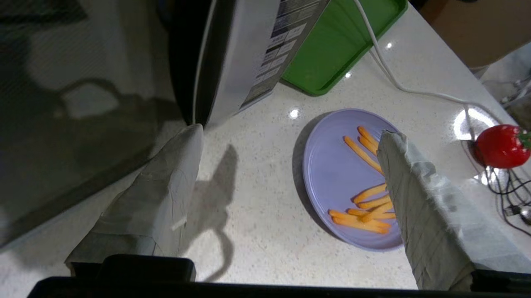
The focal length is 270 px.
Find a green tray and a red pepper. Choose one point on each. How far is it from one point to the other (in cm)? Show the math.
Green tray: pixel (331, 53), depth: about 43.3 cm
Red pepper: pixel (500, 145), depth: about 42.6 cm
Difference across the image: about 31.0 cm
Depth difference = 43.3 - 42.6 = 0.7 cm
Total distance = sqrt(difference across the image^2 + depth difference^2) = sqrt(31.0^2 + 0.7^2) = 31.0 cm
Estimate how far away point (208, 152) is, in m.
0.32
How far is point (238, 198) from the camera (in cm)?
31.5
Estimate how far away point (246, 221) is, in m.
0.31
